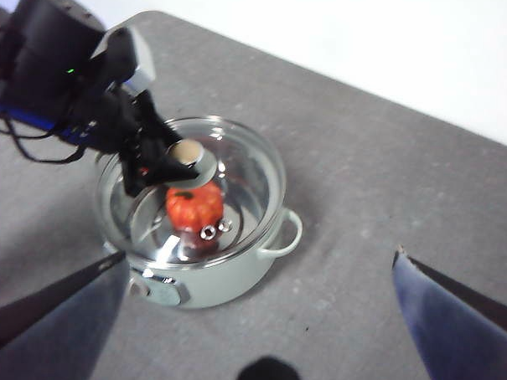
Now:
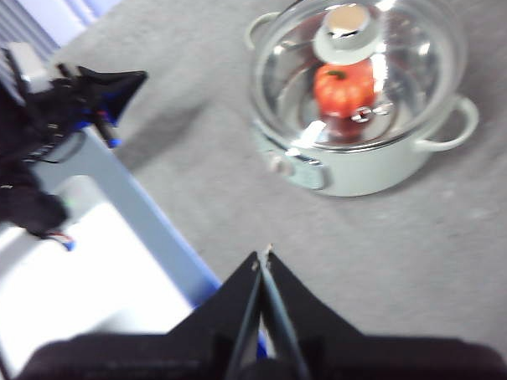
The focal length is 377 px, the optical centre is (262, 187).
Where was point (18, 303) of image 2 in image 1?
out of view
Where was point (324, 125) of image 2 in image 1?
[178, 240]
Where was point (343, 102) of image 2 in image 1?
[193, 218]
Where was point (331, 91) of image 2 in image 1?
[181, 209]
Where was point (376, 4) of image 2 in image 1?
[210, 134]
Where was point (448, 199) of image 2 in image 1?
[296, 295]
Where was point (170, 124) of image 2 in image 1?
[8, 254]
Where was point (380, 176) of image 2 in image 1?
[234, 284]
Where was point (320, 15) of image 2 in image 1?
hidden
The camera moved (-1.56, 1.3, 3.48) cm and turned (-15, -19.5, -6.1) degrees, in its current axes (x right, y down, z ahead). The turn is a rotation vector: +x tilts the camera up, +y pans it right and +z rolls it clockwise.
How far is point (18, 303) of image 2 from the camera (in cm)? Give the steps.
Same point in image 1: out of view, so can't triangulate
Depth by eye: about 54.2 cm
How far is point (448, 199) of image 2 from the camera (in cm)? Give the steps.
Same point in image 1: (296, 295)
Lens distortion: small
Without the rotation = (296, 295) rotated by (15, 19.5, 6.1) degrees = (424, 208)
Disparity in x = 424 - 448 = -24 px
Pixels from centre = 424 - 262 = 162 px
Depth = (focal length * move right - pixels from centre * move ahead) / disparity = (377 * (-1.56) - 162 * 3.48) / (-24) = (-588.12 - 563.76) / (-24) = -1151.88 / (-24) = 48.0 cm
